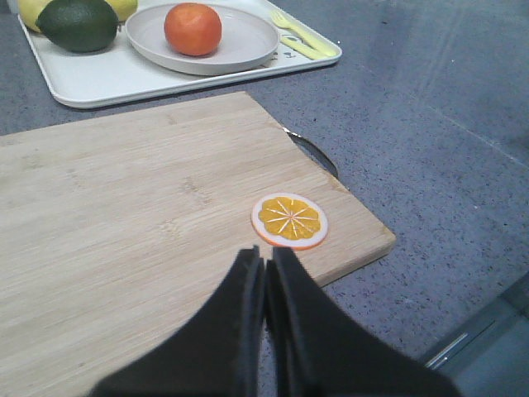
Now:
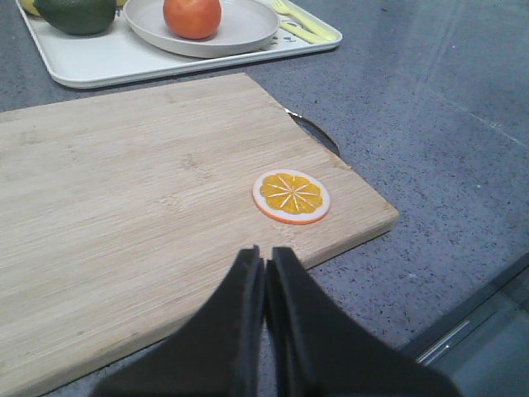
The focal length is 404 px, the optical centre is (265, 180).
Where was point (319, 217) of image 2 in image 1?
[317, 242]
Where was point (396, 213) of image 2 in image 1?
[393, 238]
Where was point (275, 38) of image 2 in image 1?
[275, 53]
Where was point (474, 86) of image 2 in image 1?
[473, 102]
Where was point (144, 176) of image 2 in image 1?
[144, 201]
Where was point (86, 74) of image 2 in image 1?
[88, 94]
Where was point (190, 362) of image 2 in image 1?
on the gripper
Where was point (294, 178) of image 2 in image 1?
[293, 202]
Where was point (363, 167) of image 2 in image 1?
[361, 188]
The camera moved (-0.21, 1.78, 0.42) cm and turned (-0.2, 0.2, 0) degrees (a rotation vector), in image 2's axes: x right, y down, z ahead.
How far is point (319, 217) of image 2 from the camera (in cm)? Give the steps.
Same point in image 1: (317, 242)
Lens distortion: small
With the camera's turn undone = (317, 242) rotated by (0.2, -0.2, 0) degrees = (316, 241)
Shift in y = 241 - 217 = 24 px
Pixels from centre = 241 - 180 = 61 px
Depth = (focal length · move down - pixels from centre · move ahead) / shift = (404 · 1.78 - 61 · 0.42) / 24 = (719.12 - 25.62) / 24 = 693.5 / 24 = 28.9 cm
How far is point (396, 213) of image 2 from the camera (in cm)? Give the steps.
Same point in image 1: (393, 238)
Lens distortion: small
With the camera's turn undone = (393, 238) rotated by (0.2, -0.2, 0) degrees = (391, 236)
Shift in y = 236 - 213 = 23 px
Pixels from centre = 236 - 180 = 56 px
Depth = (focal length · move down - pixels from centre · move ahead) / shift = (404 · 1.78 - 56 · 0.42) / 23 = (719.12 - 23.52) / 23 = 695.6 / 23 = 30.2 cm
